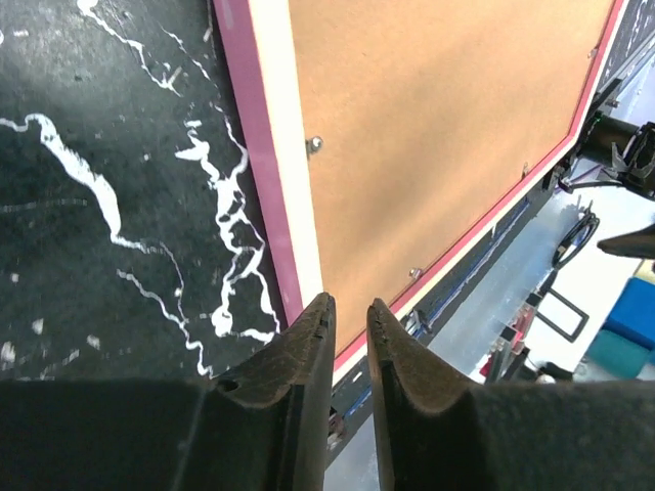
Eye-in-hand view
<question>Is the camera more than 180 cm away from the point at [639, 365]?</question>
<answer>yes</answer>
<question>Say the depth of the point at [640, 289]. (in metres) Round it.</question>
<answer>2.49</answer>
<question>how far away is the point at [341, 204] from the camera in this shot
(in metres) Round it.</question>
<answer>0.24</answer>
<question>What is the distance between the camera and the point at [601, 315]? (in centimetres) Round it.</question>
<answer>239</answer>
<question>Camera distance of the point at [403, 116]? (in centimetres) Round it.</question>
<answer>24</answer>
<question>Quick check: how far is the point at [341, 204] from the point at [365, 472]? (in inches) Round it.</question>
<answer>20</answer>
